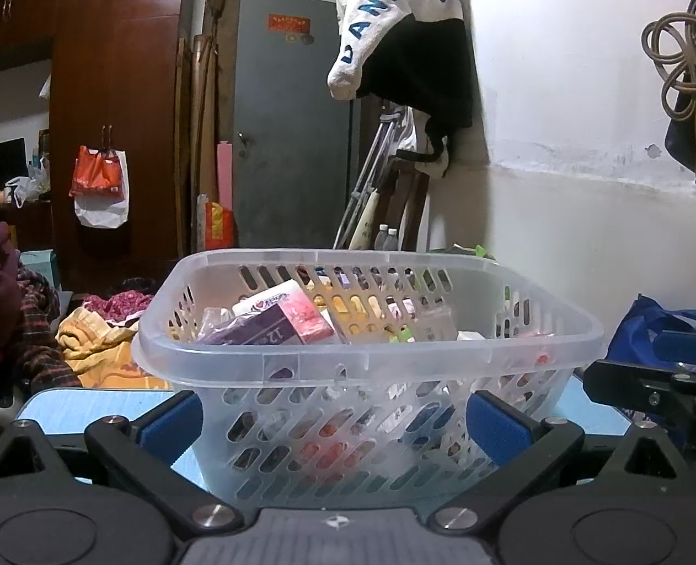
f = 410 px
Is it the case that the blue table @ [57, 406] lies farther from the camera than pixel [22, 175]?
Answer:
No
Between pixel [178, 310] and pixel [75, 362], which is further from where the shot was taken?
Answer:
pixel [75, 362]
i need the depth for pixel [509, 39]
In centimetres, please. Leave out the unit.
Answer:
99.1
